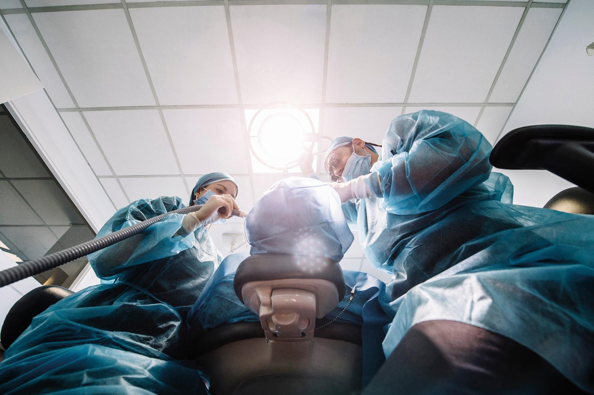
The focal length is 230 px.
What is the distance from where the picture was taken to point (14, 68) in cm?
143

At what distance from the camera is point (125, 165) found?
1.91m

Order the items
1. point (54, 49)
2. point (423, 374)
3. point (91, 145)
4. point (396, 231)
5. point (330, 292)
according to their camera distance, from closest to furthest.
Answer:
1. point (423, 374)
2. point (330, 292)
3. point (396, 231)
4. point (54, 49)
5. point (91, 145)

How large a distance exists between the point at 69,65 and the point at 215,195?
1.40m

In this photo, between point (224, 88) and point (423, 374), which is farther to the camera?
point (224, 88)

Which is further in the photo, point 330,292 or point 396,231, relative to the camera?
point 396,231

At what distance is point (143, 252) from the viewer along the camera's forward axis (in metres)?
0.79

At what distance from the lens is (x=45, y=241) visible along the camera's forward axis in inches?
89.3

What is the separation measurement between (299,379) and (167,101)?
1.82 meters

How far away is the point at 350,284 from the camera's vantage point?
2.65 ft

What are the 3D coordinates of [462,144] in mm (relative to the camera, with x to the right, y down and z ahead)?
(550, -176, 751)

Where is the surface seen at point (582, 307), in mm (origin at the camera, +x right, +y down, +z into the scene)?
(481, 186, 381)

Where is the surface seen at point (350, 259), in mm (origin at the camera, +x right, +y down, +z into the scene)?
(600, 689, 2529)

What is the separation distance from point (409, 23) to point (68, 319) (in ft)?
6.78

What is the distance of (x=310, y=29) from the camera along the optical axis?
1406mm

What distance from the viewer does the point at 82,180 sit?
1.93m

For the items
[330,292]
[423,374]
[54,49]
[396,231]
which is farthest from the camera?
[54,49]

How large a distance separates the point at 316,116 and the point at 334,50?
0.44 meters

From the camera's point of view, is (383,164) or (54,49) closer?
(383,164)

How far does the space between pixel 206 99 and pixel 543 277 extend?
184 centimetres

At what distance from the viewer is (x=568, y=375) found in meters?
0.31

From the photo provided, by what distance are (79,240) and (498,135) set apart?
3912 millimetres

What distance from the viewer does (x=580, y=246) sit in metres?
0.48
